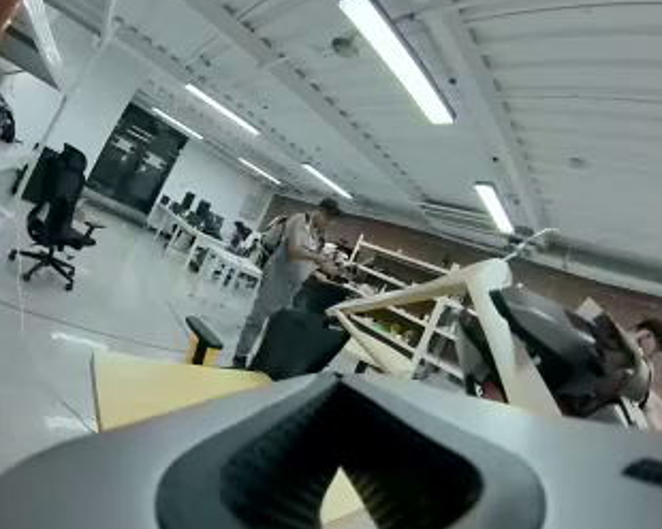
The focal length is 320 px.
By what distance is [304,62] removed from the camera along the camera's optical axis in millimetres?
2696

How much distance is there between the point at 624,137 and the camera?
68.06 inches

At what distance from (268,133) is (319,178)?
103.2 centimetres

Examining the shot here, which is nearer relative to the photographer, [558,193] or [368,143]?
[558,193]

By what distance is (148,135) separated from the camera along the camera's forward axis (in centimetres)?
432.1

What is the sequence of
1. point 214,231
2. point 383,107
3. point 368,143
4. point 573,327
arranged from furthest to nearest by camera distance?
point 214,231 → point 368,143 → point 383,107 → point 573,327

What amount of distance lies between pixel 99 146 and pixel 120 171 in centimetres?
63.6

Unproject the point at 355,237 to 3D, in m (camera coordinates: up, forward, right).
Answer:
(0.420, 5.071, 0.389)

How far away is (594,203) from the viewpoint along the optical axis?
2.796m

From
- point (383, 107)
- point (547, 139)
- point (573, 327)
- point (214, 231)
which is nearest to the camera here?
point (573, 327)

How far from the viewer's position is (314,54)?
2502 millimetres

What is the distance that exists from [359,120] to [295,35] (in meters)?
1.320

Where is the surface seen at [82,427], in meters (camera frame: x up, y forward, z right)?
(-0.846, 1.316, -1.230)

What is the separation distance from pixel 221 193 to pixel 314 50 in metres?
2.947

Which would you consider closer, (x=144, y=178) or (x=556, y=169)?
(x=556, y=169)

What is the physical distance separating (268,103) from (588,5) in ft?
11.780

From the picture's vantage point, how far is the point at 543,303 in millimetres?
183

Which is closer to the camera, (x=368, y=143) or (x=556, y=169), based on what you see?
(x=556, y=169)

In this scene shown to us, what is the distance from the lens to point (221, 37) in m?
2.647

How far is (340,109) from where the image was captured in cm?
335.7

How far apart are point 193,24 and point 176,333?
9.832 ft

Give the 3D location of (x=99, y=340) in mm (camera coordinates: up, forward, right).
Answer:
(-571, 2006, -1632)

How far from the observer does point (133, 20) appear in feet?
9.052
